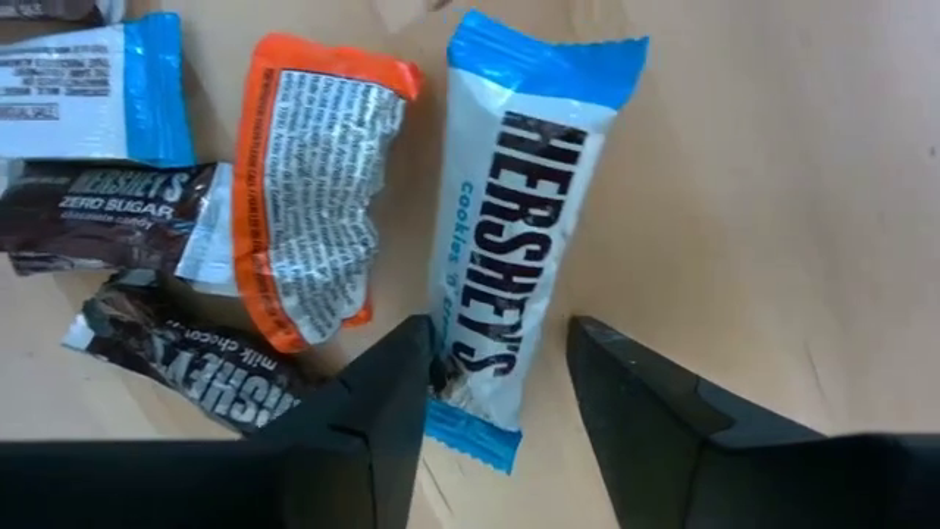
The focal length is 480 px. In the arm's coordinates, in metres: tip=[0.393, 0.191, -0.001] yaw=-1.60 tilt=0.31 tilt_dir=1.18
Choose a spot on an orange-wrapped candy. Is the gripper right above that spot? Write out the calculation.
Orange-wrapped candy: pixel (317, 191)
Spot straight below the gripper: (512, 342)
Error right in the image ≈ -0.032 m
Error up in the image ≈ 0.036 m
Image right, in the arm's axes = (cos(yaw), sin(yaw)) = (cos(-1.60), sin(-1.60)) = (-0.029, -1.000)
Image up, in the arm's axes = (-sin(yaw), cos(yaw)) = (1.000, -0.029)
Move = error right × image right + error up × image up = -0.032 × (-0.029, -1.000) + 0.036 × (1.000, -0.029) = (0.037, 0.031) m
Target = tip + move = (0.393, 0.191) + (0.037, 0.031) = (0.430, 0.222) m
Length of the move = √(0.037² + 0.031²) = 0.048 m
Lined up (within 0.02 m)? 0.048 ≥ 0.02, so no
